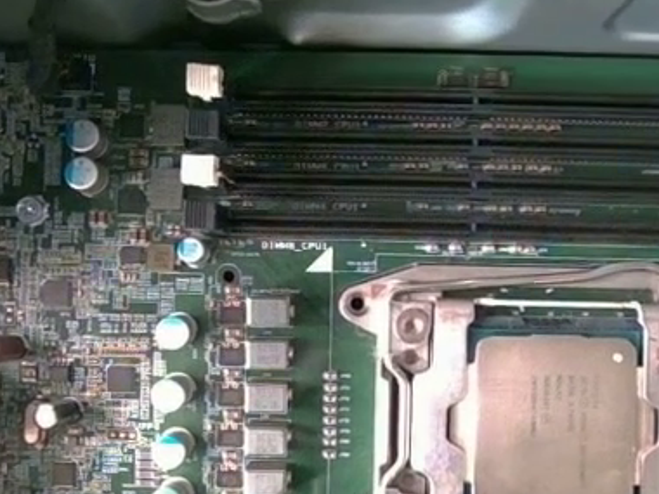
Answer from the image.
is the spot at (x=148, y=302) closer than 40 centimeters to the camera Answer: Yes
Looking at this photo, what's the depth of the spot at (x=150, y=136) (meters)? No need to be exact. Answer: It's 0.17 meters away.
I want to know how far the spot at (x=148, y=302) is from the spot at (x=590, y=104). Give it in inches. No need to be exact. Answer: Approximately 5 inches.
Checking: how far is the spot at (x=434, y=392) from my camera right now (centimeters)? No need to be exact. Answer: 16 centimeters.
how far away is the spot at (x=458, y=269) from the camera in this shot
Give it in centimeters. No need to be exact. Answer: The camera is 17 centimeters from the spot at (x=458, y=269).
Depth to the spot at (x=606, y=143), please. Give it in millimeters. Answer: 169 millimeters or so.
